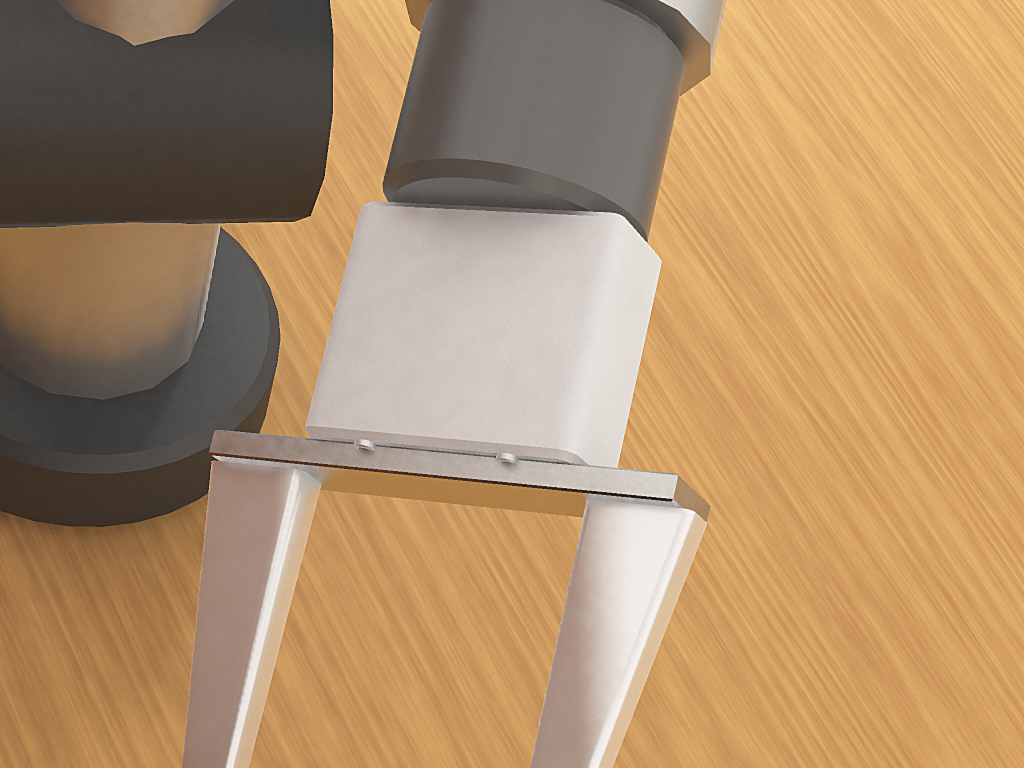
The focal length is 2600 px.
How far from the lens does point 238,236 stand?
0.890 m

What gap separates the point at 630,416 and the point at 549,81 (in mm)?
336

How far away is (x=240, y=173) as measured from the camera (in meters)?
0.707

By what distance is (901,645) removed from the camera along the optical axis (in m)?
0.837

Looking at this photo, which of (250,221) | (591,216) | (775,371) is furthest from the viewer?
(775,371)

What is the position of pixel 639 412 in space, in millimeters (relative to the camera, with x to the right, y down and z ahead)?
(43, 10, 877)

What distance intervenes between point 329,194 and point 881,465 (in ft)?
0.701

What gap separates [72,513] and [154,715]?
0.229 feet

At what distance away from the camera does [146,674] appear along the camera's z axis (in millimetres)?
771

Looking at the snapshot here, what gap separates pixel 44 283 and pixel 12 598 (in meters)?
0.098

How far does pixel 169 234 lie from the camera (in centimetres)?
74.1

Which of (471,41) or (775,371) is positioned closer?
(471,41)

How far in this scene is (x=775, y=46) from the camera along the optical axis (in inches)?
39.85

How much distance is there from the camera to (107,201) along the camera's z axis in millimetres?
707

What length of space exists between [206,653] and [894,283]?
0.445 metres

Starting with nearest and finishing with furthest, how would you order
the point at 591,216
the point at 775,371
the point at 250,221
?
the point at 591,216, the point at 250,221, the point at 775,371

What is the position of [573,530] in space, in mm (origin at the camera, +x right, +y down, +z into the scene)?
(20, 47, 839)

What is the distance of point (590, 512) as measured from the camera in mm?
532

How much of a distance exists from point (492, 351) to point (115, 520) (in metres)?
0.280

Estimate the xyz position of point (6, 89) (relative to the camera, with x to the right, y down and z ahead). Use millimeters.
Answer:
(-132, -77, 676)

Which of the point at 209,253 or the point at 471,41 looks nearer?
the point at 471,41

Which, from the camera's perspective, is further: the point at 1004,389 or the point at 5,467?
the point at 1004,389

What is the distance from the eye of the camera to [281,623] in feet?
1.840
